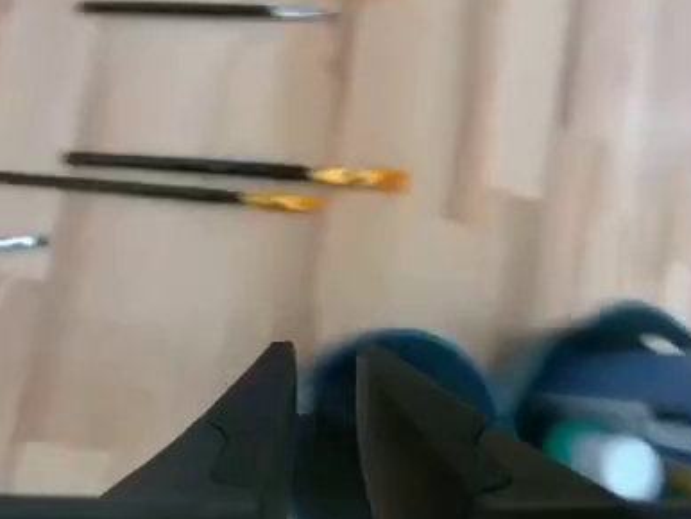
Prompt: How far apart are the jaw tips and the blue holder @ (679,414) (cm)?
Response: Around 19.1 cm, I'd say.

